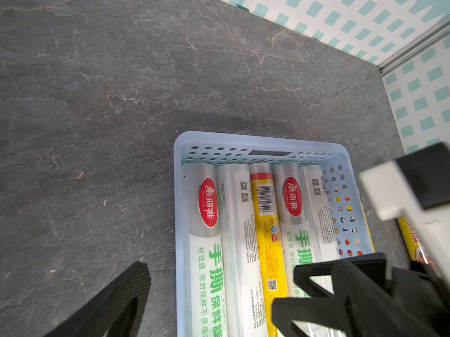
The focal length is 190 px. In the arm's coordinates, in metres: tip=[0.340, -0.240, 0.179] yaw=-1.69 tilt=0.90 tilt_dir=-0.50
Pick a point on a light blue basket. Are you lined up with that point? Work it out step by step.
Light blue basket: pixel (217, 149)
Where the gripper would land if lowered straight down: (187, 256)
Gap right in the picture ≈ 0.020 m
Gap up in the picture ≈ 0.106 m
Picture right, in the arm's axes = (cos(yaw), sin(yaw)) = (cos(-1.69), sin(-1.69)) = (-0.119, -0.993)
Picture up, in the arm's axes = (-sin(yaw), cos(yaw)) = (0.993, -0.119)
Move = gap right × picture right + gap up × picture up = 0.020 × (-0.119, -0.993) + 0.106 × (0.993, -0.119) = (0.103, -0.032) m
Goal = tip + move = (0.340, -0.240) + (0.103, -0.032) = (0.443, -0.272) m
Distance to move = √(0.103² + (-0.032)²) = 0.108 m
Lined up (within 0.02 m)? 0.108 ≥ 0.02, so no
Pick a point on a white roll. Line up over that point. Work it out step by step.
White roll: pixel (245, 308)
Where the gripper would land if lowered straight down: (187, 256)
Gap right in the picture ≈ 0.066 m
Gap up in the picture ≈ -0.050 m
Picture right, in the arm's axes = (cos(yaw), sin(yaw)) = (cos(-1.69), sin(-1.69)) = (-0.119, -0.993)
Picture up, in the arm's axes = (-sin(yaw), cos(yaw)) = (0.993, -0.119)
Move = gap right × picture right + gap up × picture up = 0.066 × (-0.119, -0.993) + (-0.050) × (0.993, -0.119) = (-0.058, -0.060) m
Goal = tip + move = (0.340, -0.240) + (-0.058, -0.060) = (0.282, -0.300) m
Distance to move = √((-0.058)² + (-0.060)²) = 0.083 m
Lined up before the move (within 0.02 m)? 0.083 ≥ 0.02, so no
